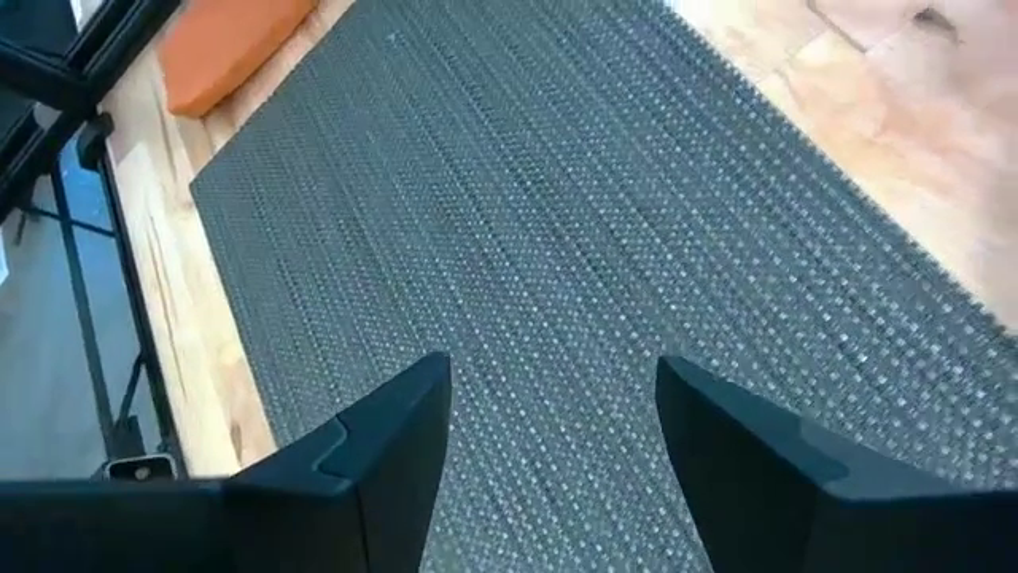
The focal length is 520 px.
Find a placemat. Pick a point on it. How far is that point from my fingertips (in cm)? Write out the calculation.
Where the fingertips would meet: at (557, 375), depth ≈ 10.9 cm
Placemat: at (525, 239), depth ≈ 29.2 cm
Forward = object depth - fingertip depth = 29.2 - 10.9 = 18.3 cm
Right of the fingertips ≈ 0.0 cm
Down from the fingertips ≈ -4.6 cm
Straight-line distance = √(forward² + right² + down²) = √(18.3² + 0.0² + (-4.6)²) = 18.9 cm
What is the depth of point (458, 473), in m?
0.284
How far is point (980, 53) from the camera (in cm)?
21.4
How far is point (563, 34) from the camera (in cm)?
30.6
